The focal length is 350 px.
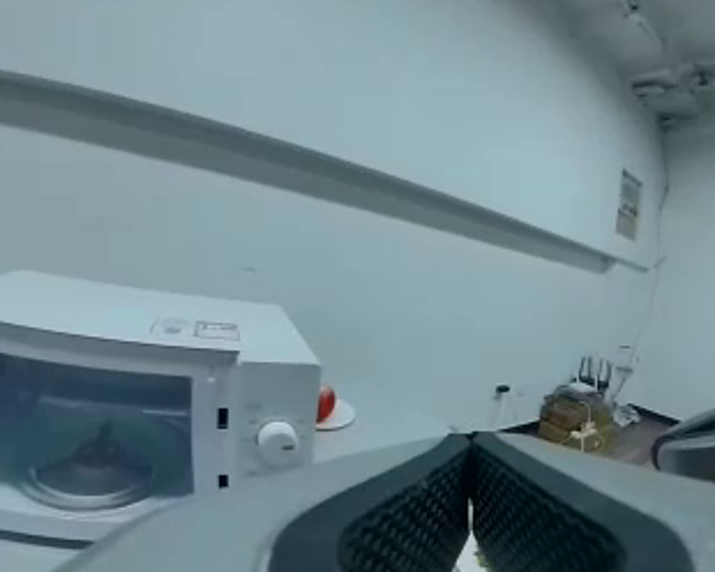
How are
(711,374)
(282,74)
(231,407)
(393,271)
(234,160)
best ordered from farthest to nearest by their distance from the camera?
1. (711,374)
2. (393,271)
3. (234,160)
4. (282,74)
5. (231,407)

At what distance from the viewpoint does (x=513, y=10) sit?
1.542 m

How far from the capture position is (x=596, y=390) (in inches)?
84.81

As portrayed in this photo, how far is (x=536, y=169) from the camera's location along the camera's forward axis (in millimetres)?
1759

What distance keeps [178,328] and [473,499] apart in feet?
1.235

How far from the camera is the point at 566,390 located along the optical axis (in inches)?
88.14

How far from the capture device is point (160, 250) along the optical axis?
4.342 feet

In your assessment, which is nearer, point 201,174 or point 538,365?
point 201,174

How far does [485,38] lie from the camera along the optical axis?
150.7cm

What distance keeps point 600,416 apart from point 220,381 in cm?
276.4

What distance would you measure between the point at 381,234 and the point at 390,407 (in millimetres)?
939

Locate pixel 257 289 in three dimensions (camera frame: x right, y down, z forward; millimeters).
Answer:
(-407, 15, 1475)

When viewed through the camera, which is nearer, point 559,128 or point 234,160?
point 234,160

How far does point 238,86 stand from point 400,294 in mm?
1121

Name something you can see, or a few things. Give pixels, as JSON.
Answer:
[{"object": "microwave", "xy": [93, 407]}]

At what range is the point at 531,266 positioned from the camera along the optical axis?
2.033m

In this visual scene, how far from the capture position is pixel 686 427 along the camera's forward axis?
0.162m

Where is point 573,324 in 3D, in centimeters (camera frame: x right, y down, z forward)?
(160.2, 31.6, 228.7)
